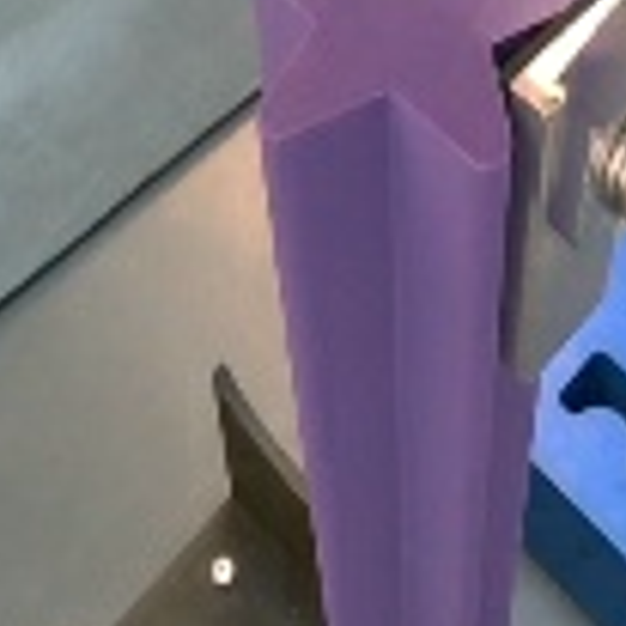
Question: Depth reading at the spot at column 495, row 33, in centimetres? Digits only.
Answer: 11.8

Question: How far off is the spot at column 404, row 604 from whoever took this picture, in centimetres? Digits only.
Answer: 17.9

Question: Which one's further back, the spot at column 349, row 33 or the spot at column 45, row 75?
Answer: spot at column 45, row 75

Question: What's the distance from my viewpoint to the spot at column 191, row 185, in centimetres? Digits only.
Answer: 54.4

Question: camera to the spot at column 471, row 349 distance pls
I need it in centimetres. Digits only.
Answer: 12.6

